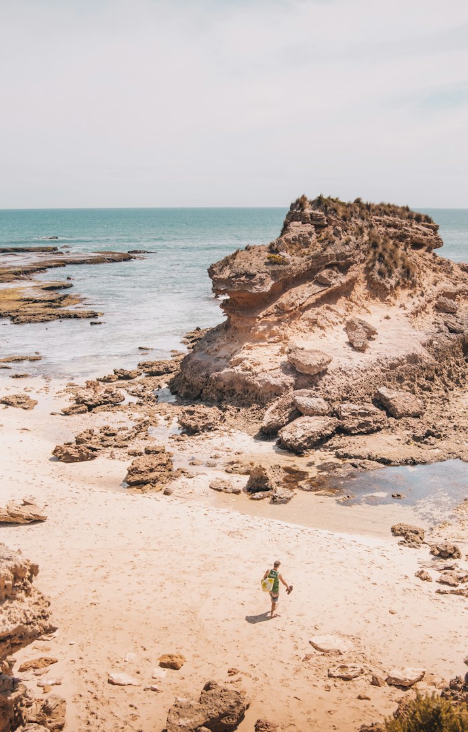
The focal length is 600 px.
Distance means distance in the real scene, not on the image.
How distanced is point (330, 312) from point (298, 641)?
1416 cm

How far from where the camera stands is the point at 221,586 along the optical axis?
31.8 ft

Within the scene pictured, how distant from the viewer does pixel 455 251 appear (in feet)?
251

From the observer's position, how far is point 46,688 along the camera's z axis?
735cm

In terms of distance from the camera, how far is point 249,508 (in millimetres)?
12853

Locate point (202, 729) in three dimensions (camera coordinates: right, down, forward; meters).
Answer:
(-0.36, 4.09, 6.41)

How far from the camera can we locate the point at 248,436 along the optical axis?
17268 millimetres

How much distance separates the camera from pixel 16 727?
20.9 feet

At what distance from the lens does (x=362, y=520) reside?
1227cm

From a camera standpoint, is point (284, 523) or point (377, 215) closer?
point (284, 523)

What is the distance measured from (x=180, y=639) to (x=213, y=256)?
7186cm

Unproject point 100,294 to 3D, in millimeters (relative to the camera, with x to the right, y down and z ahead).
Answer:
(-10250, -5420, 47627)

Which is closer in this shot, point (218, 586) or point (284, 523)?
point (218, 586)

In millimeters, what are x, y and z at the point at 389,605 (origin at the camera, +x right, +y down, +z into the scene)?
(2458, 3779, 8982)

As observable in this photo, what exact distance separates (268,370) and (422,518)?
8.12 metres

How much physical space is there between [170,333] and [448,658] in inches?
1045

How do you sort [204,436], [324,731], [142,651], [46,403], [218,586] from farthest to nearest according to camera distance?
[46,403]
[204,436]
[218,586]
[142,651]
[324,731]

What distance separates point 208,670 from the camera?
7.69 metres

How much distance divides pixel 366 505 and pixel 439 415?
260 inches

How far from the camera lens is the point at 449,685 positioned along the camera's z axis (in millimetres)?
7044

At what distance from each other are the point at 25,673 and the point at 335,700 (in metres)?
4.04

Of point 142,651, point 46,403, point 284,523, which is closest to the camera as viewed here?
point 142,651
